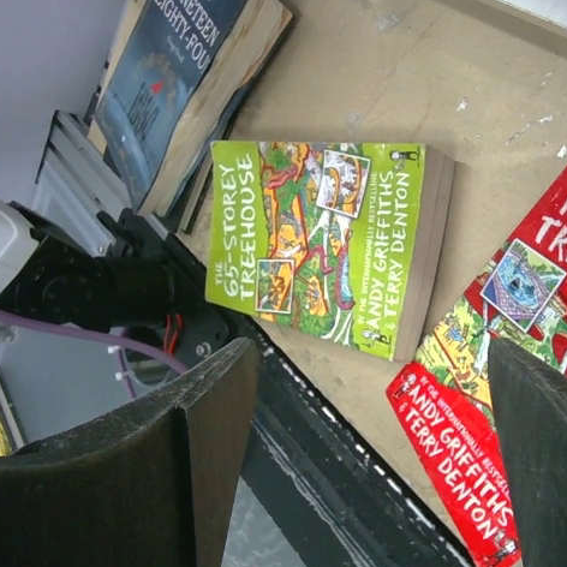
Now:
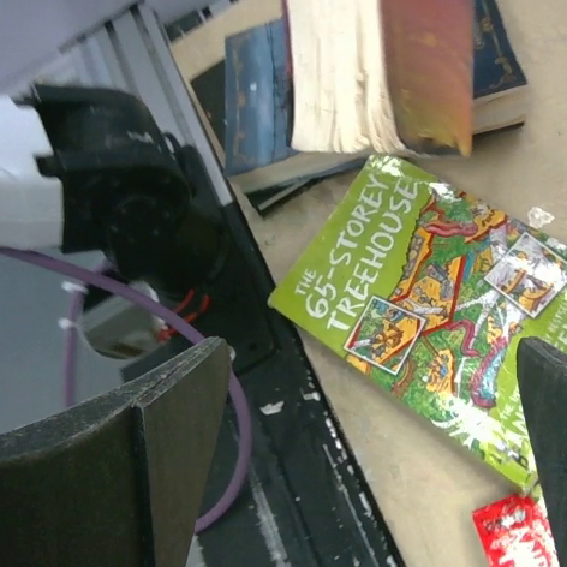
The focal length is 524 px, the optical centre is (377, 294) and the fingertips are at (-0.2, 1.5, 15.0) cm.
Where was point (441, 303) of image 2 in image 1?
[298, 241]
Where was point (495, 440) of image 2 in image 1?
[362, 331]
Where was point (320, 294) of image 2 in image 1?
[229, 277]
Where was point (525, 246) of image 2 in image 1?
[330, 161]
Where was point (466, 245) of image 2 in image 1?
[296, 184]
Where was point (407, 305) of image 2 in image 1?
[279, 255]
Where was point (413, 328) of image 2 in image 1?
[288, 271]
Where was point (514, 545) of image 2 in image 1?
[415, 402]
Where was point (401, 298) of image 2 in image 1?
[274, 252]
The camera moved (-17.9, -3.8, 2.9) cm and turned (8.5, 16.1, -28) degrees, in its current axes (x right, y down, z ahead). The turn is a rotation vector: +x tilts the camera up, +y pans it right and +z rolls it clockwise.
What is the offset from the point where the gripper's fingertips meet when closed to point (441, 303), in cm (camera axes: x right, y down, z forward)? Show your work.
Same point in image 1: (298, 241)
Lens distortion: small
Corrected for the turn = (298, 241) rotated by (-8.5, -16.1, 28) degrees = (163, 245)
Disparity in x = 163 − 441 = -278 px
Pixels from centre = 163 − 377 = -214 px
Depth = (focal length × move right − pixels from centre × move ahead) ÷ disparity = (524 × (-17.9) − (-214) × 2.9) ÷ (-278) = (-9379.6 − (-620.6)) ÷ (-278) = -8759 ÷ (-278) = 31.5 cm
Right of the camera = (x − centre x) × depth ÷ focal length = (441 − 377) × 31.5 ÷ 524 = 3.8 cm
Down from the camera = (y − centre y) × depth ÷ focal length = (303 − 294) × 31.5 ÷ 524 = 0.5 cm
From the fingertips = (right, down, depth) − fingertips = (3.8, 0.5, 31.5) − (-0.2, 1.5, 15.0) = (4.0, -1.0, 16.5) cm
Between the fingers? no
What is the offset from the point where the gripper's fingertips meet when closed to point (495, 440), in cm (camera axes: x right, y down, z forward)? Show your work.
Same point in image 1: (362, 331)
Lens distortion: small
Corrected for the turn = (362, 331) rotated by (-8.5, -16.1, 28) degrees = (176, 362)
Disparity in x = 176 − 495 = -319 px
Pixels from centre = 176 − 377 = -201 px
Depth = (focal length × move right − pixels from centre × move ahead) ÷ disparity = (524 × (-17.9) − (-201) × 2.9) ÷ (-319) = (-9379.6 − (-582.9)) ÷ (-319) = -8796.7 ÷ (-319) = 27.6 cm
Right of the camera = (x − centre x) × depth ÷ focal length = (495 − 377) × 27.6 ÷ 524 = 6.2 cm
Down from the camera = (y − centre y) × depth ÷ focal length = (440 − 294) × 27.6 ÷ 524 = 7.7 cm
From the fingertips = (right, down, depth) − fingertips = (6.2, 7.7, 27.6) − (-0.2, 1.5, 15.0) = (6.4, 6.2, 12.6) cm
Between the fingers? no
